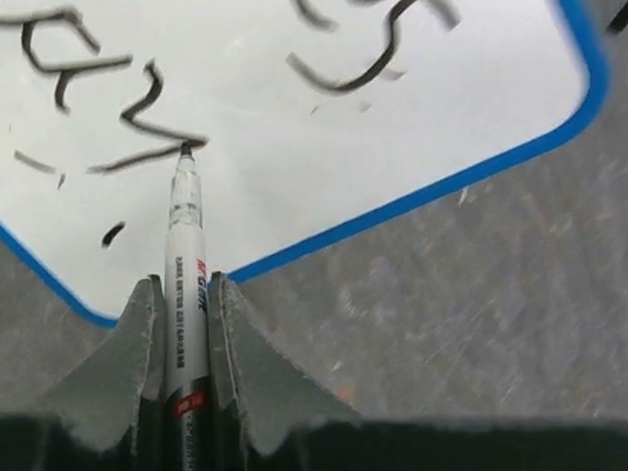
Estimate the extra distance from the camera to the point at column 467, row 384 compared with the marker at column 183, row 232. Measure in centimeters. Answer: 29.7 cm.
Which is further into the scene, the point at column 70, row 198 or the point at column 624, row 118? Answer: The point at column 624, row 118 is further.
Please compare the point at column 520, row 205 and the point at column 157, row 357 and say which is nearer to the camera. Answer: Closer: the point at column 157, row 357
